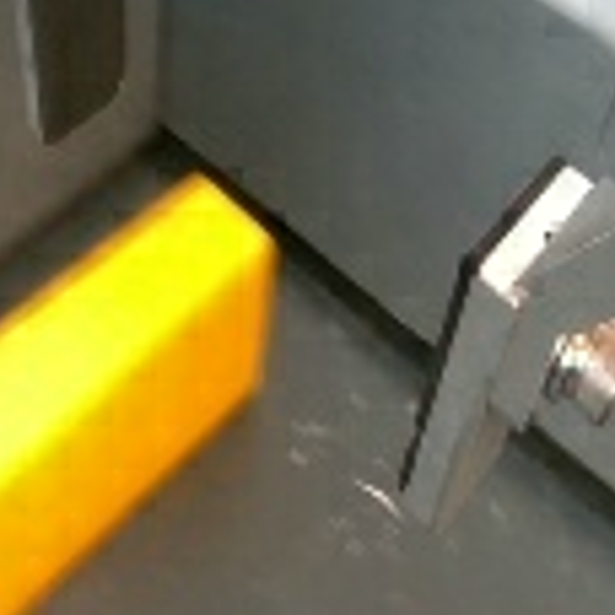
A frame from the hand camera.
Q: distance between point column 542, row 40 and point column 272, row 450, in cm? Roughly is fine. They're about 12 cm apart.
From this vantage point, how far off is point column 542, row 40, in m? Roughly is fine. Maybe 0.27 m.
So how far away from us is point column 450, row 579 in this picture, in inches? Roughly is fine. Roughly 9 in.
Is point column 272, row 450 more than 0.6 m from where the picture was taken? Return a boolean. false
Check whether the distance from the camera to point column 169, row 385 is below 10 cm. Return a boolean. false
